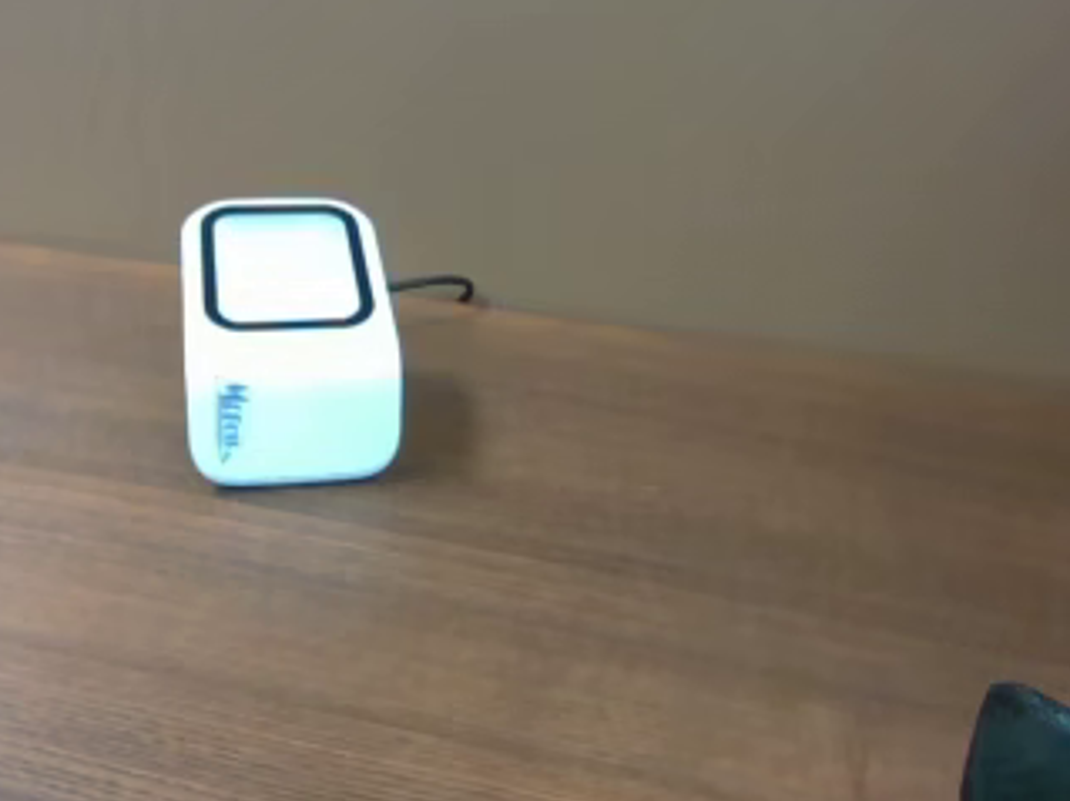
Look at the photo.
Does the white scanner at (293, 343) fit in 6 cm of space side to side?
=> No.
